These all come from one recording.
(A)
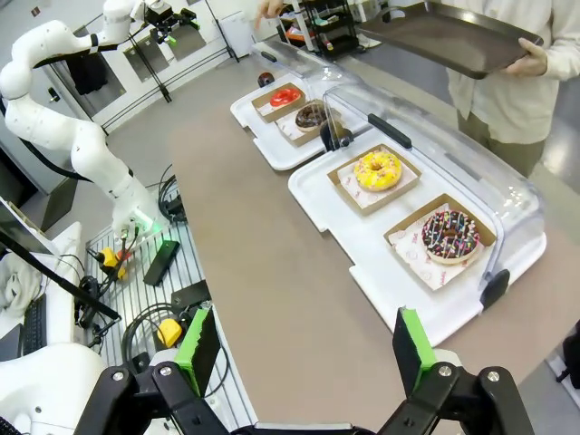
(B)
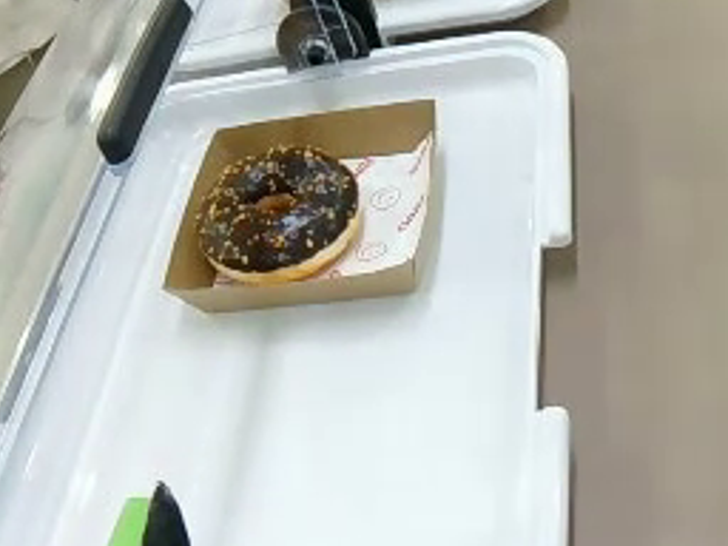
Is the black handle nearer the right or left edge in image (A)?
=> right
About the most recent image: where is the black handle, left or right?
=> left
